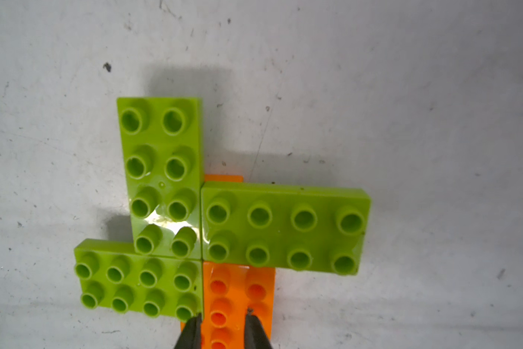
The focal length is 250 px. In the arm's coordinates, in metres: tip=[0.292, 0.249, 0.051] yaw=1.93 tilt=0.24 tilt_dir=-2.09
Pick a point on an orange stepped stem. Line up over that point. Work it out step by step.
Orange stepped stem: at (236, 312)
Where the gripper would land: (233, 295)
Offset right in the image ≈ 0.002 m
Offset up in the image ≈ -0.009 m
Image right, in the arm's axes = (cos(yaw), sin(yaw)) = (cos(1.93), sin(1.93)) = (-0.352, 0.936)
Image up, in the arm's axes = (-sin(yaw), cos(yaw)) = (-0.936, -0.352)
Move = offset right × image right + offset up × image up = 0.002 × (-0.352, 0.936) + (-0.009) × (-0.936, -0.352) = (0.008, 0.005) m
New position = tip + move = (0.292, 0.249) + (0.008, 0.005) = (0.300, 0.254) m
Distance to move = √(0.008² + 0.005²) = 0.009 m
Lined up to begin with (within 0.02 m)? 0.009 < 0.02, so yes
